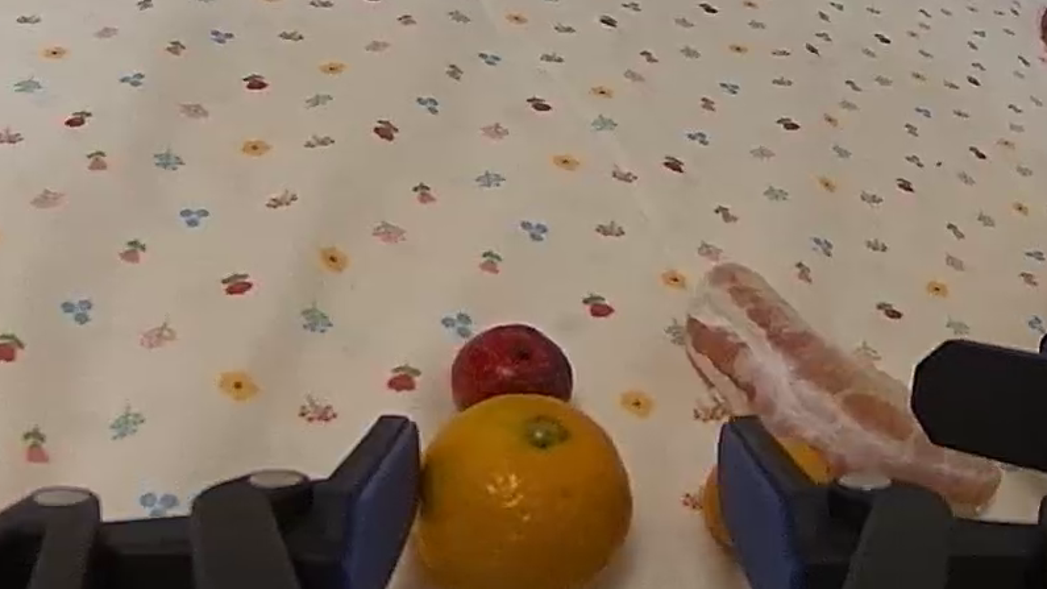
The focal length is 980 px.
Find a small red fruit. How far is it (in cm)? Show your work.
Pixel: (511, 364)
Opposite edges: (452, 370), (568, 359)
Span in the image = sqrt((568 - 452)^2 + (370 - 359)^2) = 117 px
Physical span ≈ 2.4 cm
Distance = focal length * physical span / span in the image = 980 * 2.4 / 117 = 20.1 cm
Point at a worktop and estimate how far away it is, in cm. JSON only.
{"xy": [87, 144], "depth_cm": 24.0}
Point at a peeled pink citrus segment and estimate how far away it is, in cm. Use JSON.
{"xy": [818, 388], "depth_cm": 21.3}
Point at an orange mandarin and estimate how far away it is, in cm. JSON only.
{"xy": [524, 502], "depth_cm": 15.7}
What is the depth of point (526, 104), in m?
0.309
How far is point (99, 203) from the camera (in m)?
0.225
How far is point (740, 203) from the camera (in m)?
0.295
